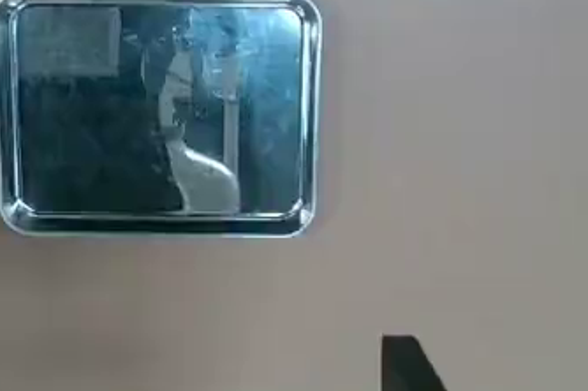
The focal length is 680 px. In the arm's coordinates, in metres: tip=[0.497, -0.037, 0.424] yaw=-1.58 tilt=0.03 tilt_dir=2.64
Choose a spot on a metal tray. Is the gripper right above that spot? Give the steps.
Metal tray: pixel (157, 110)
Spot straight below the gripper: (223, 97)
Error right in the image ~ -0.055 m
Error up in the image ~ -0.011 m
Image right, in the arm's axes = (cos(yaw), sin(yaw)) = (cos(-1.58), sin(-1.58)) = (-0.009, -1.000)
Image up, in the arm's axes = (-sin(yaw), cos(yaw)) = (1.000, -0.009)
Move = error right * image right + error up * image up = -0.055 * (-0.009, -1.000) + (-0.011) * (1.000, -0.009) = (-0.011, 0.055) m
Goal = tip + move = (0.497, -0.037) + (-0.011, 0.055) = (0.486, 0.018) m
Distance to move = sqrt((-0.011)**2 + 0.055**2) = 0.056 m
Lined up (within 0.02 m)? 0.056 >= 0.02, so no
